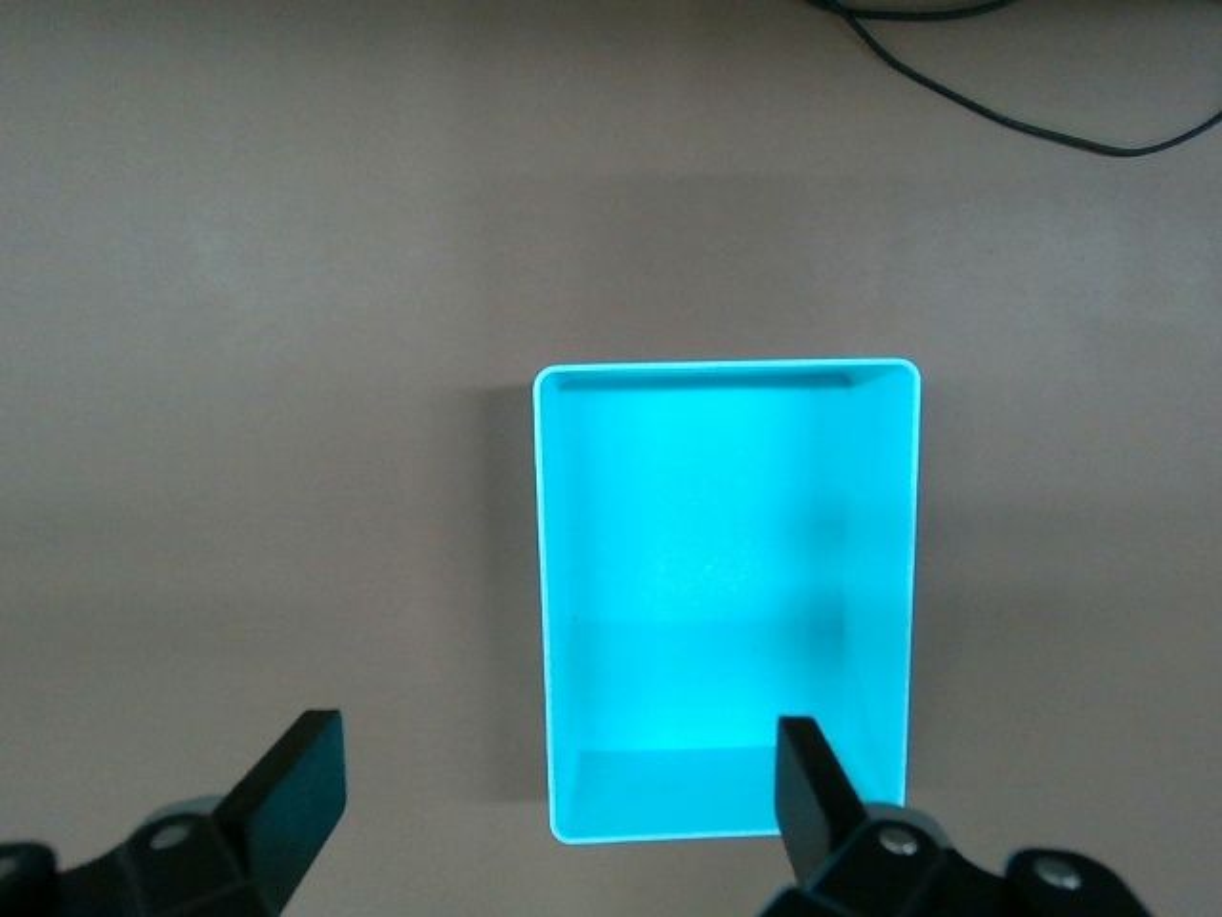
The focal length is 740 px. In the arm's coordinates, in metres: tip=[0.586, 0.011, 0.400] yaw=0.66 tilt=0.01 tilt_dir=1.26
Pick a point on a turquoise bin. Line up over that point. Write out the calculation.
Turquoise bin: pixel (728, 505)
Going straight down, the gripper lands at: (590, 484)
Error right in the image ≈ 0.103 m
Error up in the image ≈ -0.017 m
Image right, in the arm's axes = (cos(yaw), sin(yaw)) = (cos(0.66), sin(0.66)) = (0.790, 0.613)
Image up, in the arm's axes = (-sin(yaw), cos(yaw)) = (-0.613, 0.790)
Move = error right * image right + error up * image up = 0.103 * (0.790, 0.613) + (-0.017) * (-0.613, 0.790) = (0.092, 0.050) m
Goal = tip + move = (0.586, 0.011) + (0.092, 0.050) = (0.678, 0.061) m
Distance to move = sqrt(0.092^2 + 0.050^2) = 0.105 m
Already lined up (within 0.02 m)? 0.105 >= 0.02, so no
